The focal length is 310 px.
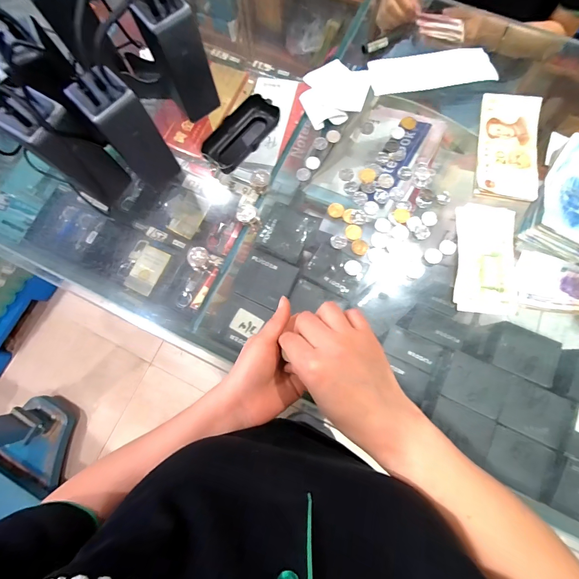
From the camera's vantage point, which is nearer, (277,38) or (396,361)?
(396,361)

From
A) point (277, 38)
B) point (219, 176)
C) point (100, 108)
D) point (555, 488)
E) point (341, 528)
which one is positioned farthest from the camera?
point (277, 38)

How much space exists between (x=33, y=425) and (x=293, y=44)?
1.917 meters

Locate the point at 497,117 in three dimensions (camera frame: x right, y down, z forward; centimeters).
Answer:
(27.6, -22.8, 41.6)

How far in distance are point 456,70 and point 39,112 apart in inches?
19.83

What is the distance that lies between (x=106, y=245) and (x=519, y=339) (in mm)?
687

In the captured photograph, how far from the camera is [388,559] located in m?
0.177

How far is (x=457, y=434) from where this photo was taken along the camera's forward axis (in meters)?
0.388

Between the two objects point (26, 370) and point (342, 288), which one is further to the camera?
point (26, 370)

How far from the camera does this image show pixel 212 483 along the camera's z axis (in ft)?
0.675

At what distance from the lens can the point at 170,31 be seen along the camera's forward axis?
31.4cm

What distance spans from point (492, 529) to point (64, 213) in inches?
30.11

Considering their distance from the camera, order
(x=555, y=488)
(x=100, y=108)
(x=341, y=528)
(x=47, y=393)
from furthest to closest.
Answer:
(x=47, y=393)
(x=555, y=488)
(x=100, y=108)
(x=341, y=528)

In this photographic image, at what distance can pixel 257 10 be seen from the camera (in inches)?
54.99

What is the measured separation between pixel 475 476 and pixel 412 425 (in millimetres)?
65

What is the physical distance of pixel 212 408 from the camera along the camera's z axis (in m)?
0.290

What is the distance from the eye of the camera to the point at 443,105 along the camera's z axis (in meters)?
0.935

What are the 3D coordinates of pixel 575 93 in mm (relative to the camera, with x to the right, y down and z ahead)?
(1059, -725, 1162)

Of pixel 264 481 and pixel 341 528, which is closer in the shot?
pixel 341 528

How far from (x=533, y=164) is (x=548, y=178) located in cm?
2.5

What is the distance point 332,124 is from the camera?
0.420 meters

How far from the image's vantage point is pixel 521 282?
365mm

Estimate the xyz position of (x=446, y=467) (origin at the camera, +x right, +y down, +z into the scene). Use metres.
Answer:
(0.118, 0.134, 0.236)
